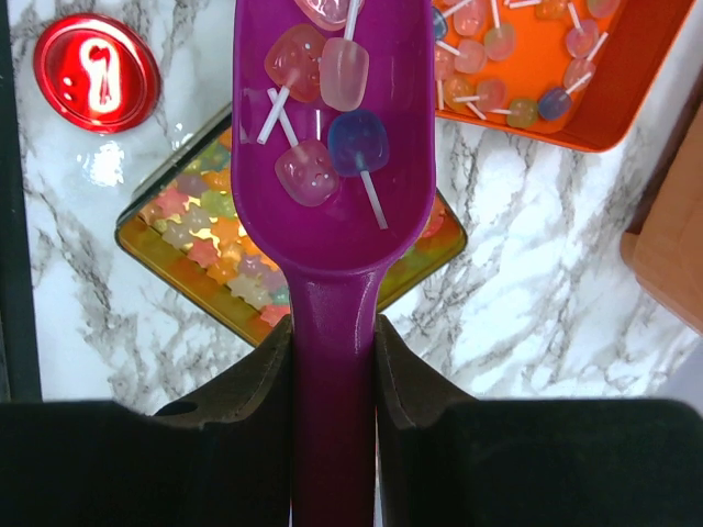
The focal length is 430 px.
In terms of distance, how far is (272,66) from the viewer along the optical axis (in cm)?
13.9

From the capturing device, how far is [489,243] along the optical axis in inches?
14.98

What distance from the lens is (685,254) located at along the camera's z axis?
0.338 meters

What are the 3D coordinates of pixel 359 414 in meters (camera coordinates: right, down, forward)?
(0.001, 0.041, 0.118)

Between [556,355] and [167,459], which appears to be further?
[556,355]

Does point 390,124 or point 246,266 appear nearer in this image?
point 390,124

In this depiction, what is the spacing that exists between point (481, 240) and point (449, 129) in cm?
10.7

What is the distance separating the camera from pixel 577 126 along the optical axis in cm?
32.5

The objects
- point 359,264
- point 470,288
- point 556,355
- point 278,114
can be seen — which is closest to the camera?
point 359,264

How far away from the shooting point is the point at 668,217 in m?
0.353

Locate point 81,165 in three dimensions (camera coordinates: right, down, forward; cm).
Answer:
(-17.6, -6.5, 27.6)

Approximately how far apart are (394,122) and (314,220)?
42 millimetres

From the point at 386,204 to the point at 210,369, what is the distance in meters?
0.301

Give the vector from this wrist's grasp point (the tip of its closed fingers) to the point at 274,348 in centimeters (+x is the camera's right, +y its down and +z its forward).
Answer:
(-1.4, 0.1, -3.9)

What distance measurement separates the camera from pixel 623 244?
41.2 centimetres

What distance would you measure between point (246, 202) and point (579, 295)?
41.3 centimetres

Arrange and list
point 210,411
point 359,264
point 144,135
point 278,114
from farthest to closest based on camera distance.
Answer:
point 144,135 → point 278,114 → point 359,264 → point 210,411

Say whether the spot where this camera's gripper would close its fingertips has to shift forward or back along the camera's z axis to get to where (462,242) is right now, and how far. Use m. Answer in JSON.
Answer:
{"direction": "forward", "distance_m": 0.161}

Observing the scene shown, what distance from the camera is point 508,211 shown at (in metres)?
0.368

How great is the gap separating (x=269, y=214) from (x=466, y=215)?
259mm

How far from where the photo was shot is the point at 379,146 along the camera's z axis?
0.140 m

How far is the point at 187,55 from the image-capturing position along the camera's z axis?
0.258 metres

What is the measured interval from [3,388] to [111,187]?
0.200 metres

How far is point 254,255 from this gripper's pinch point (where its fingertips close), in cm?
19.1

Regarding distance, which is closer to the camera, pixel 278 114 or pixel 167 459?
pixel 167 459

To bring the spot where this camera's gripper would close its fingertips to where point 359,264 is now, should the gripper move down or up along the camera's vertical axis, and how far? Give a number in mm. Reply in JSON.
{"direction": "up", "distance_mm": 20}

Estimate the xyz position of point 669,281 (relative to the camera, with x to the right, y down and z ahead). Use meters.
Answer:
(0.264, 0.013, 0.357)
